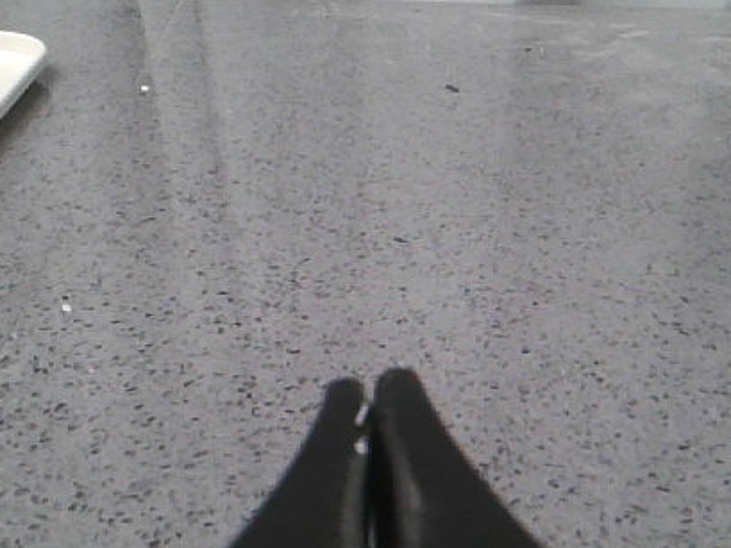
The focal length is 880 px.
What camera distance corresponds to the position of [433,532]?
0.256 feet

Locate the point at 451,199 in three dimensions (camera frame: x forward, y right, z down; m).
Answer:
(0.355, 0.035, -0.030)

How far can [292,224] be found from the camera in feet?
1.082

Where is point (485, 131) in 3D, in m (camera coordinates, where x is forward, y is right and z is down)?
(0.422, 0.058, -0.069)

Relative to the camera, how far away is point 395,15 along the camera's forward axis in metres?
0.600

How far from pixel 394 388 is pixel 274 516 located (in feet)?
0.104

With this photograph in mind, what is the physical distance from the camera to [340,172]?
0.371m

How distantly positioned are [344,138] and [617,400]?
20.0 centimetres

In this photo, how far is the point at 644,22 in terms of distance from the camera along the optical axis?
0.619 m

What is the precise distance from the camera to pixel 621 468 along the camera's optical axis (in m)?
0.227

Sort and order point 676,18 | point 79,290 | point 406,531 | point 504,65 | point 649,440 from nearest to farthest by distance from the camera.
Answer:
point 406,531 → point 649,440 → point 79,290 → point 504,65 → point 676,18

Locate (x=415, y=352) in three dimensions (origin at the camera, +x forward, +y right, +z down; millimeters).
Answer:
(265, 15, 23)

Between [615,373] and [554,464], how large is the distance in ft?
0.151

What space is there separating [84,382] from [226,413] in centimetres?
4.2

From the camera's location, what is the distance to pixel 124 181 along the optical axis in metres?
0.354

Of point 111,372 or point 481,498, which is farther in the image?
point 111,372

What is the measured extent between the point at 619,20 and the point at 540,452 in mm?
472

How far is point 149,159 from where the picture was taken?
37.4 cm

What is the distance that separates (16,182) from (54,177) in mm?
14

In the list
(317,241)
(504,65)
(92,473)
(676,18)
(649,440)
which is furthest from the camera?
(676,18)

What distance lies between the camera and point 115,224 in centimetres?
32.3

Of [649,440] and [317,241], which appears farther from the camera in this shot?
[317,241]

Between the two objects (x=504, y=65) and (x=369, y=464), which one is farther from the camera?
(x=504, y=65)
